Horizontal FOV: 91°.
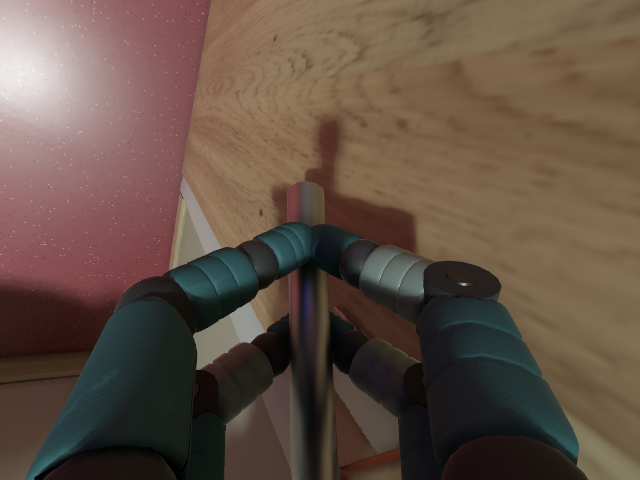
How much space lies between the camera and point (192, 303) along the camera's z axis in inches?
3.01

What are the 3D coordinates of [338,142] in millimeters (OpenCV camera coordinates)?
(13, -69, 222)

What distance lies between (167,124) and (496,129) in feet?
3.253

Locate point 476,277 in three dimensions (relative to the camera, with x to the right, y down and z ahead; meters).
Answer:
(0.038, 0.009, 0.076)

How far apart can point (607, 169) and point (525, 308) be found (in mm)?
49

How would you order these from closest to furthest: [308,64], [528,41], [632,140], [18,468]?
[632,140] → [528,41] → [308,64] → [18,468]

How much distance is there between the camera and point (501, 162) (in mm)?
121

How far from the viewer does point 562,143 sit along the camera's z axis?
0.104m

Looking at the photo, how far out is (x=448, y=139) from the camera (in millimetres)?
143

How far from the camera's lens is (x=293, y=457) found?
0.332 ft

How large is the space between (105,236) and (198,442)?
1069mm

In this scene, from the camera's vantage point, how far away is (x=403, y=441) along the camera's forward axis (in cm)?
8.3

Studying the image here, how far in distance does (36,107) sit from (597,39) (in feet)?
3.532

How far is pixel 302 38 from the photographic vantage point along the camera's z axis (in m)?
0.297

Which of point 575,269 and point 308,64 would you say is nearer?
point 575,269

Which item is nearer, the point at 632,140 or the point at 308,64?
the point at 632,140

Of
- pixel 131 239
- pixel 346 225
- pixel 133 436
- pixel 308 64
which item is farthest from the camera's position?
pixel 131 239

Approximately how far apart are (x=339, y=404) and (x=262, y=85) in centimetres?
35.8

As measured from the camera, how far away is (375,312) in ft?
0.559

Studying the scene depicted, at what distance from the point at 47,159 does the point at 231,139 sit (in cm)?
67.3

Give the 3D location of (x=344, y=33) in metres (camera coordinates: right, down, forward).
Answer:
(0.018, -0.153, 0.232)

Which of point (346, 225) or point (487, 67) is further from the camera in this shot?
point (346, 225)

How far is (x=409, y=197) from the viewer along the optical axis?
0.521 feet
